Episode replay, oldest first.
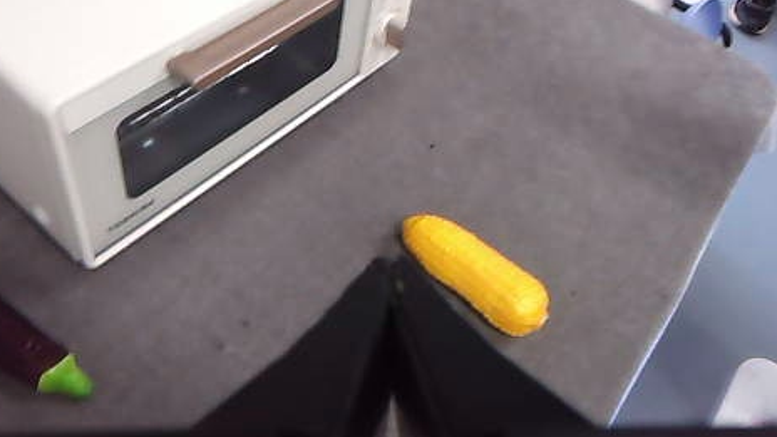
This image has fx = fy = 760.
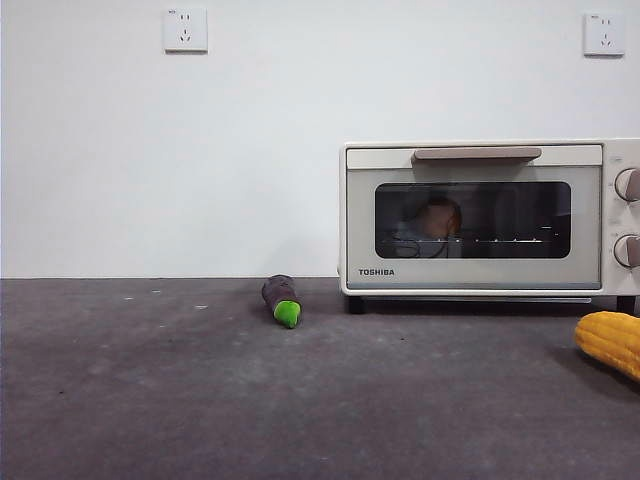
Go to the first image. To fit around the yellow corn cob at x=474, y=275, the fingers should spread 4.7 cm.
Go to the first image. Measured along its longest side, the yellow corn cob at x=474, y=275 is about 13.3 cm.
